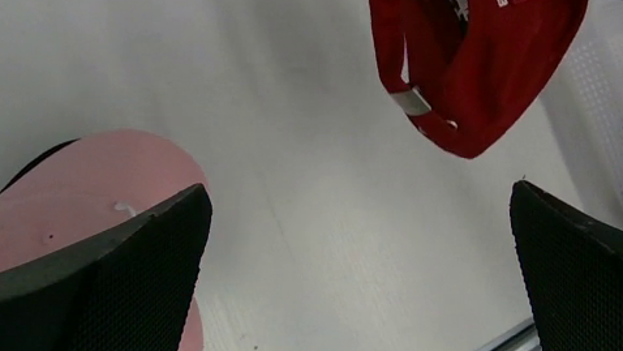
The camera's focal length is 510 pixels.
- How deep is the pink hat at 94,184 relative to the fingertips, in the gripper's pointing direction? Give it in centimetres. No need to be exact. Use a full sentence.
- The remaining forward travel before the fingers are even with the pink hat at 94,184 is 10 centimetres.
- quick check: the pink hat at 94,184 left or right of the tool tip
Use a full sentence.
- Horizontally, the pink hat at 94,184 is offset from the gripper to the left.
